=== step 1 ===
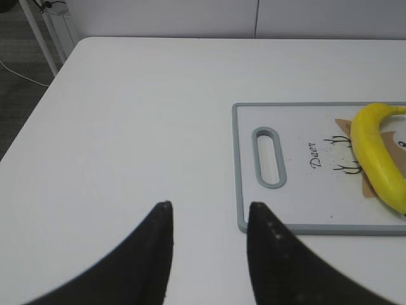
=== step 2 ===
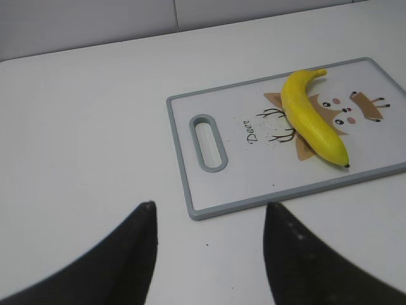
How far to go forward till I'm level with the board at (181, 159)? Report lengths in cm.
29.3
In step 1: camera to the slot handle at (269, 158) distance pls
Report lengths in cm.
43.8
